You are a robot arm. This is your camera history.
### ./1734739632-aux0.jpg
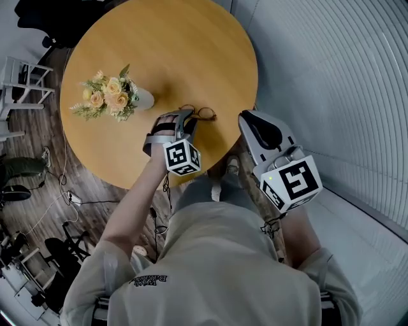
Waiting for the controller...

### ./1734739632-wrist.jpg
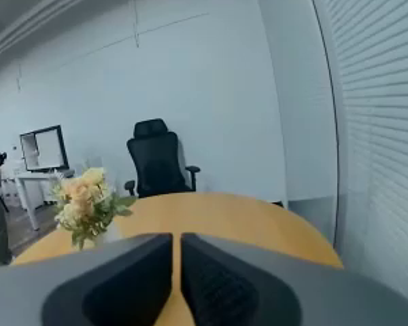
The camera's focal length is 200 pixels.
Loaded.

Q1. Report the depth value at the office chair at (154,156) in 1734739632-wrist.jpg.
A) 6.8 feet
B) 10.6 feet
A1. A

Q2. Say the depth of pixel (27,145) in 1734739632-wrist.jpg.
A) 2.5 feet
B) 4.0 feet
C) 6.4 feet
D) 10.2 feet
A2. C

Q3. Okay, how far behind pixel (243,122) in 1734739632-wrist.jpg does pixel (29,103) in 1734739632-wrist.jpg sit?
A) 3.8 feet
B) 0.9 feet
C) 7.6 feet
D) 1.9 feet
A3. D

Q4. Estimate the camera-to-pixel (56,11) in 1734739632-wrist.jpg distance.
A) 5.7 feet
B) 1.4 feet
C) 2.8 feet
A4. A

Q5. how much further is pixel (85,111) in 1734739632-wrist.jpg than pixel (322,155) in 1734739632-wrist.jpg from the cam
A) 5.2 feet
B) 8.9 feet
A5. A

